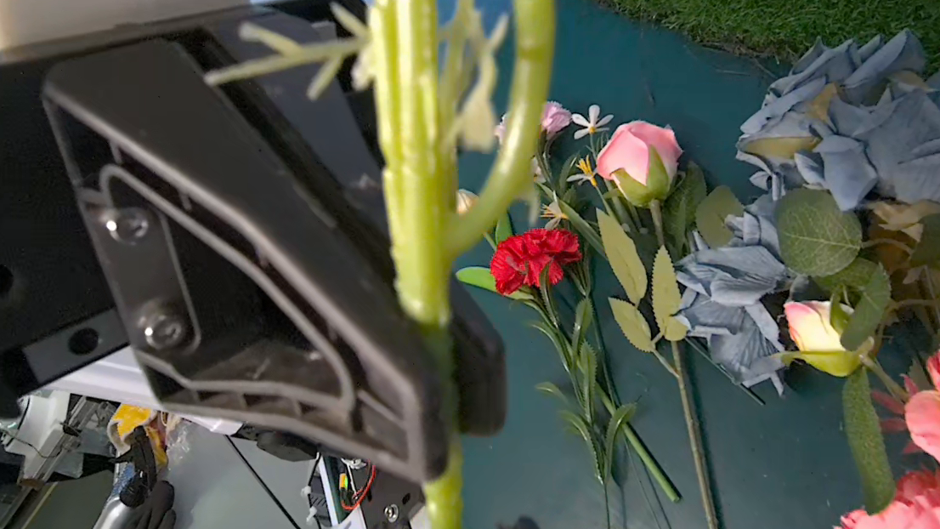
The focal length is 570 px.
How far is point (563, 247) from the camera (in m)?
0.46
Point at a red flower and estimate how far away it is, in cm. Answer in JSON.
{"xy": [532, 255], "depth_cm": 45.7}
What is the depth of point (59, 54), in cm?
9.7
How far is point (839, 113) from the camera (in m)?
0.26
